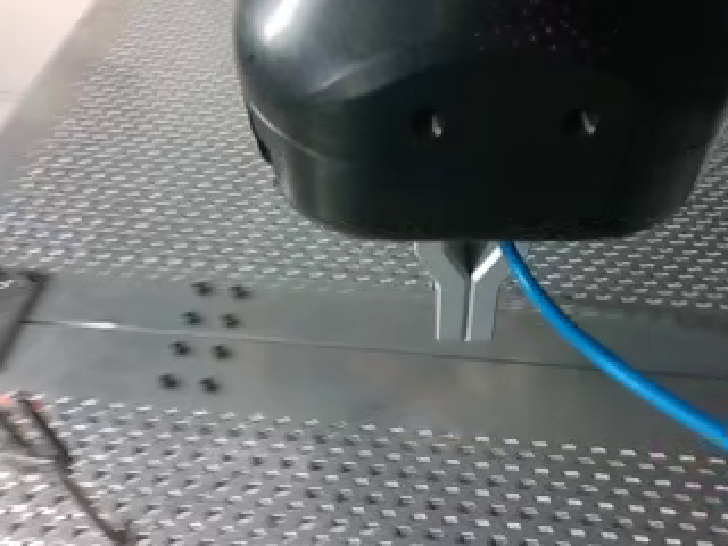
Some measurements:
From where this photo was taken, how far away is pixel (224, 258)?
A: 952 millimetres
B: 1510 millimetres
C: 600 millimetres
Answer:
C: 600 millimetres
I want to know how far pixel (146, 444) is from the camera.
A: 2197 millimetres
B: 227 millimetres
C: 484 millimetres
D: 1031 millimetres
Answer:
C: 484 millimetres
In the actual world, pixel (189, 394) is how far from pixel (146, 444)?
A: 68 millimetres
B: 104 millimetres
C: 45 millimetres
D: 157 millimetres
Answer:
C: 45 millimetres
